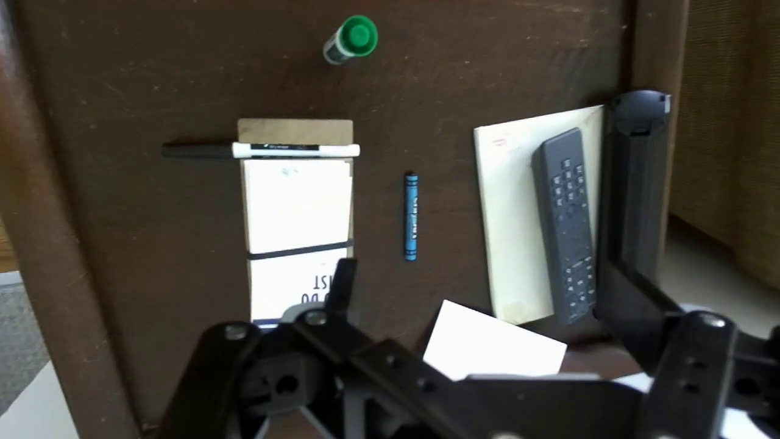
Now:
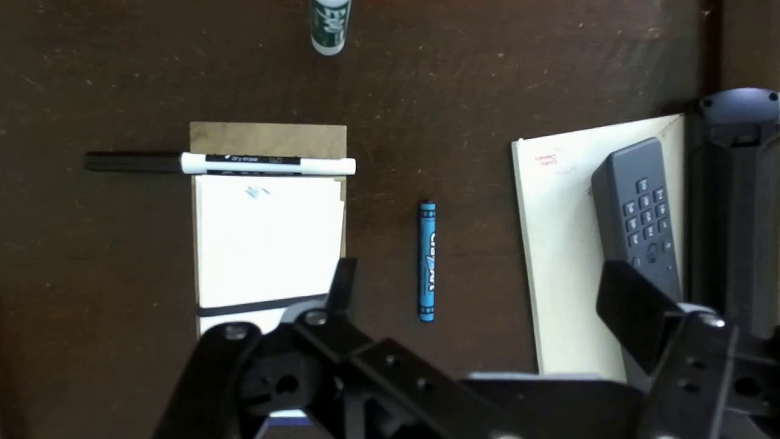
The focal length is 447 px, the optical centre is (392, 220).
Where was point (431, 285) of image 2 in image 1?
[414, 235]
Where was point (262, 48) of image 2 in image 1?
[287, 59]
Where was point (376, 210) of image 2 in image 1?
[373, 181]
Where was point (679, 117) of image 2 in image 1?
[599, 108]
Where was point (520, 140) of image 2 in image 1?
[480, 127]
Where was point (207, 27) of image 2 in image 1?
[245, 43]
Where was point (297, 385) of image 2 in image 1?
on the gripper
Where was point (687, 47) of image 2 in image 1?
[608, 54]
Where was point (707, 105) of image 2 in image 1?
[617, 103]
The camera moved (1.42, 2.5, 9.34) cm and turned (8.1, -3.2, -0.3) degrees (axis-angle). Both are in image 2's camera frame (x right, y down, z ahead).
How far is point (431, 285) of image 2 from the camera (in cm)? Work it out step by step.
Same point in image 1: (414, 235)
Lens distortion: small
Corrected for the turn = (414, 235) rotated by (-8.1, 3.2, 0.3) degrees = (439, 299)
Shift in y = 299 - 285 = 14 px
Pixels from centre = 299 - 220 = 79 px
Depth = (focal length * move down - pixels from centre * move ahead) / shift = (447 * 2.5 - 79 * 9.34) / 14 = (1117.5 - 737.86) / 14 = 379.64 / 14 = 27.1 cm
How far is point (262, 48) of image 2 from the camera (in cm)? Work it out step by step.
Same point in image 1: (287, 59)
Lens distortion: small
Corrected for the turn = (287, 59) rotated by (-8.1, 3.2, 0.3) degrees = (317, 128)
Shift in y = 128 - 48 = 80 px
Pixels from centre = 128 - 220 = -92 px
Depth = (focal length * move down - pixels from centre * move ahead) / shift = (447 * 2.5 - (-92) * 9.34) / 80 = (1117.5 - (-859.28)) / 80 = 1976.78 / 80 = 24.7 cm
